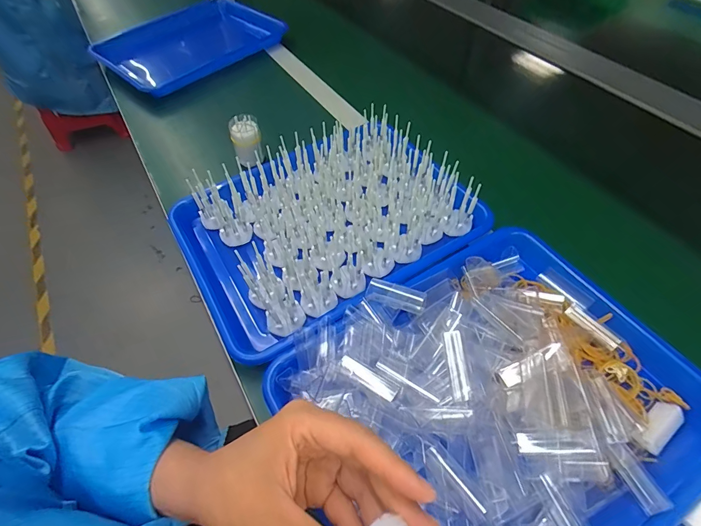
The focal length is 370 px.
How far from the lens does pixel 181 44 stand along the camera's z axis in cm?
84.7

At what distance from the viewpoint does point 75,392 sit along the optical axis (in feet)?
0.96

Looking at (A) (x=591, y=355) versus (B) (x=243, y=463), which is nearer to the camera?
(B) (x=243, y=463)

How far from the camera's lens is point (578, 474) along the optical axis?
0.906 ft

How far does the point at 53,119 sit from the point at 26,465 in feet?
7.65

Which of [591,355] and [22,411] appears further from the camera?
[591,355]

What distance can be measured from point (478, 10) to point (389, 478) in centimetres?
166.9

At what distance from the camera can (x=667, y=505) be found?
26.5 cm

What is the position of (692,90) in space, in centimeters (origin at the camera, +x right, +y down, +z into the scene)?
(117.0, -59.2, 127.6)

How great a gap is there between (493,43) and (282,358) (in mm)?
1536

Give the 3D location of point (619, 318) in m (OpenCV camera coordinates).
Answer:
(0.261, 0.053, 0.364)

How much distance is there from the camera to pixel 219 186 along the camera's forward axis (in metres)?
0.47

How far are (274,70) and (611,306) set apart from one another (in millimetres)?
690

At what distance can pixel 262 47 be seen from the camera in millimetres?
747

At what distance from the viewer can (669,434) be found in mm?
311

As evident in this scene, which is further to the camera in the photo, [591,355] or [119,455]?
[591,355]

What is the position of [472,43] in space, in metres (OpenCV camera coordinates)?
(0.487, -0.879, 1.467)

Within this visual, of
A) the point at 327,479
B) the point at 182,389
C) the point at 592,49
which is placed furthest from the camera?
the point at 592,49

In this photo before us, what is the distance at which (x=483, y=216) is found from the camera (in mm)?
435

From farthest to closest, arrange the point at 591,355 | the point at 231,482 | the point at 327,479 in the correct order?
the point at 591,355
the point at 327,479
the point at 231,482

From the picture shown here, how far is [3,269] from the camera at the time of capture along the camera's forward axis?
1.41m

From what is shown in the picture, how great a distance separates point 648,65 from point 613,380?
1532 mm

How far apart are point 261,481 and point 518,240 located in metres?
0.34
